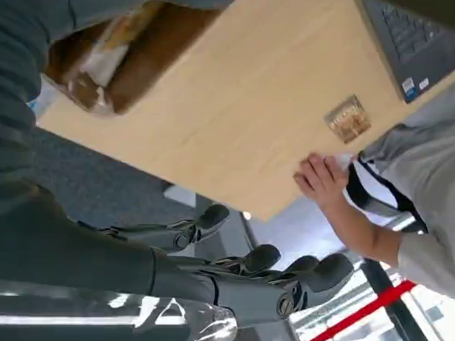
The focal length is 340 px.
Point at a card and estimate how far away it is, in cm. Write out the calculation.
Pixel: (350, 118)
Edge pixels: (332, 131), (364, 108)
Size in pixels = √((364 - 332)² + (131 - 108)²) = 39 px
Actual size ≈ 6.1 cm
Distance = focal length · actual size / size in pixels = 340 · 6.1 / 39 = 53.2 cm
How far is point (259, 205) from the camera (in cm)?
64.7
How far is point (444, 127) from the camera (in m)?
0.840
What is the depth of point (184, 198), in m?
1.726
